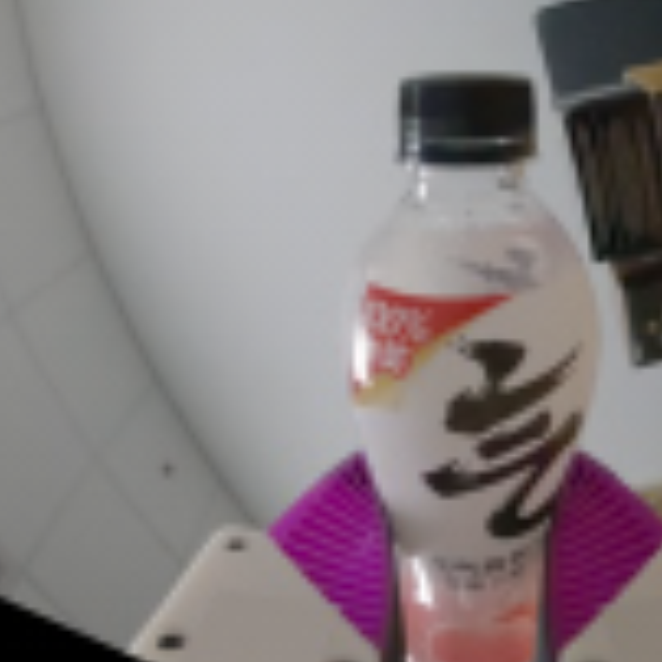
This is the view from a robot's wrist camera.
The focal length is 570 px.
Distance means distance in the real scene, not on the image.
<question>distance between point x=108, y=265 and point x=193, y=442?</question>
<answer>2.9ft</answer>
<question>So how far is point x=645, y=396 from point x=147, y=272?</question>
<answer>6.3ft</answer>
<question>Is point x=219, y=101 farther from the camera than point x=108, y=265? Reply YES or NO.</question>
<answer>NO</answer>
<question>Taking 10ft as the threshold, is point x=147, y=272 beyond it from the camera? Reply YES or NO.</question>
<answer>NO</answer>
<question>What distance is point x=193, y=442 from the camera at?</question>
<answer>8.4ft</answer>
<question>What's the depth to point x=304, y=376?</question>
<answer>7.2ft</answer>
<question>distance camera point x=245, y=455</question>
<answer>8.3ft</answer>
